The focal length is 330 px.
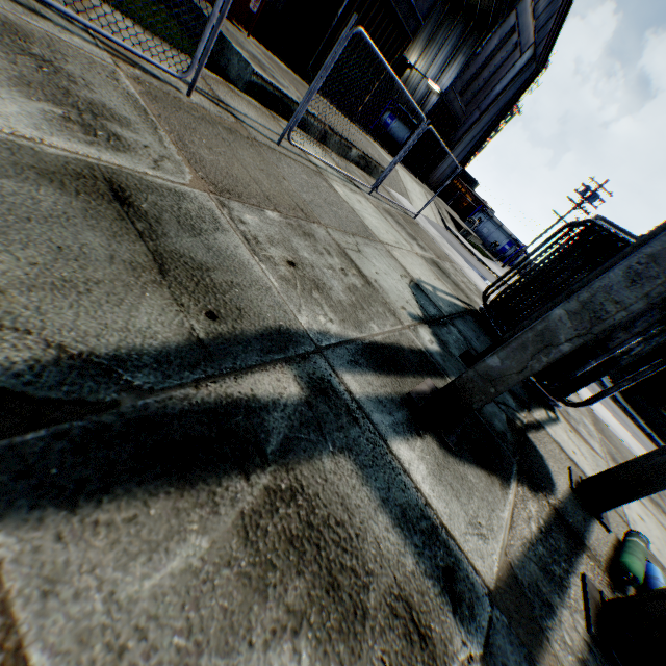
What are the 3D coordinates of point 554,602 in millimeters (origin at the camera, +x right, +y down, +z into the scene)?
(1645, 2001, 2477)

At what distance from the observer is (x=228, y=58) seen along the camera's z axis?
7262 millimetres

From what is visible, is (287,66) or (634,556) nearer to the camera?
(634,556)

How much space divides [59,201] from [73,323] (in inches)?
35.9

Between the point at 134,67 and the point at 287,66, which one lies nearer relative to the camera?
the point at 134,67

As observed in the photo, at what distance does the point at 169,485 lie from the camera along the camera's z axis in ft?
4.34

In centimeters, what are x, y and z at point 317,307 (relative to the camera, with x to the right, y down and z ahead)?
(-14, -24, 308)

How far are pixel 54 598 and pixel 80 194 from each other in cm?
210

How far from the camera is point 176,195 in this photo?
276 cm

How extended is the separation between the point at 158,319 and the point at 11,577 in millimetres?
1167

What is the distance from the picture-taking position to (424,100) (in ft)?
101

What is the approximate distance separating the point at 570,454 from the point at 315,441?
211 inches

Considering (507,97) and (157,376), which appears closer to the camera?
(157,376)

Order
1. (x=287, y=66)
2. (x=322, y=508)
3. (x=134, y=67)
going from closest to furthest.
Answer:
(x=322, y=508) < (x=134, y=67) < (x=287, y=66)

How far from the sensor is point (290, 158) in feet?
20.1

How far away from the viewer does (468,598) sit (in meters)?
1.95

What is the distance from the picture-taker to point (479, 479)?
2943mm

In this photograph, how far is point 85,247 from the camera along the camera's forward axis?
1.82 metres

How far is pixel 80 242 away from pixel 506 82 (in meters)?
31.3

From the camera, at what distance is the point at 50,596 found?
37.2 inches

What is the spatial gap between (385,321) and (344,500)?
2.42 m

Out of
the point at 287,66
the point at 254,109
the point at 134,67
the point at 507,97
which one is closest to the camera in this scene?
the point at 134,67

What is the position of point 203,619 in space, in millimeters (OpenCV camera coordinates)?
(-438, 969, 1126)
